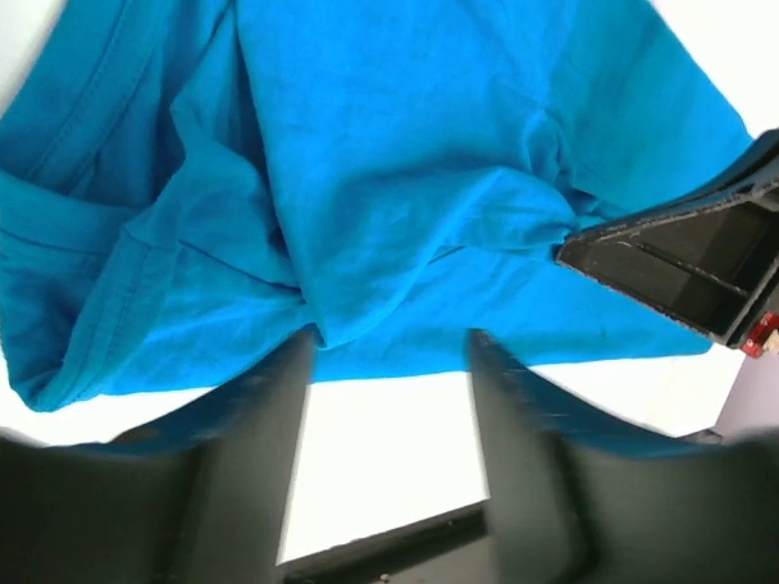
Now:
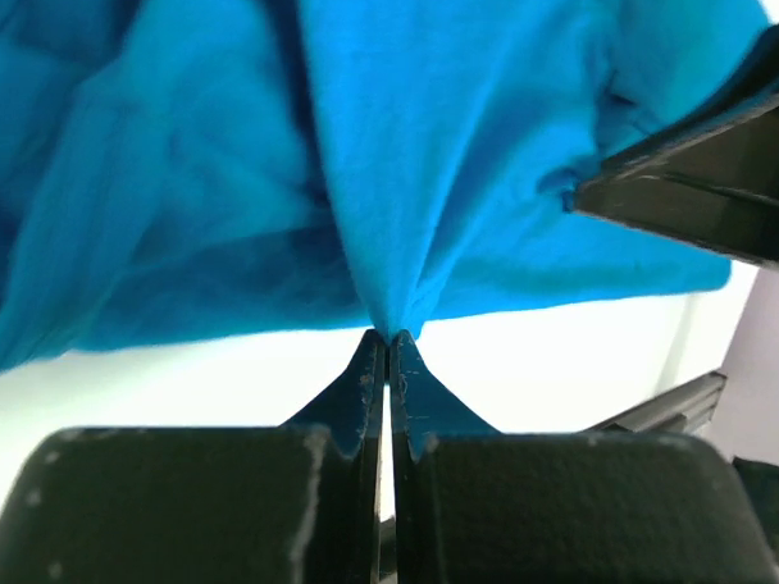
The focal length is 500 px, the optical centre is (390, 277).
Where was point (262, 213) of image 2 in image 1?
[244, 301]
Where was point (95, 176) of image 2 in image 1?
[127, 286]
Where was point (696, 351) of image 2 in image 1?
[682, 410]
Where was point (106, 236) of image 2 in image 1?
[131, 324]
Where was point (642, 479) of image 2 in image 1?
on the gripper
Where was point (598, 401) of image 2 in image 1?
hidden
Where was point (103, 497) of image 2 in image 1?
on the gripper
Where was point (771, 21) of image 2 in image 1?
[739, 119]
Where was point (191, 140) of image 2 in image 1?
[194, 255]
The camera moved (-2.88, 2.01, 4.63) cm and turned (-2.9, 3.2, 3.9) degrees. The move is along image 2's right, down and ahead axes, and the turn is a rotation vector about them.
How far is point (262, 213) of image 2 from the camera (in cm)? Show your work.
In image 1: (244, 301)
Lens distortion: small
Corrected for the turn = (244, 301) rotated by (2.9, -3.2, -3.9) degrees = (215, 287)
Disparity in y = 287 − 213 = 74 px
Pixels from centre = 287 − 277 = 10 px
Depth = (focal length × move down − pixels from centre × move ahead) ÷ disparity = (500 × 2.01 − 10 × 4.63) ÷ 74 = (1005 − 46.3) ÷ 74 = 958.7 ÷ 74 = 13.0 cm
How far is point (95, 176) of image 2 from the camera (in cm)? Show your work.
In image 1: (127, 286)
Lens distortion: small
Corrected for the turn = (127, 286) rotated by (2.9, -3.2, -3.9) degrees = (91, 280)
Disparity in y = 280 − 176 = 104 px
Pixels from centre = 280 − 277 = 3 px
Depth = (focal length × move down − pixels from centre × move ahead) ÷ disparity = (500 × 2.01 − 3 × 4.63) ÷ 104 = (1005 − 13.89) ÷ 104 = 991.11 ÷ 104 = 9.5 cm
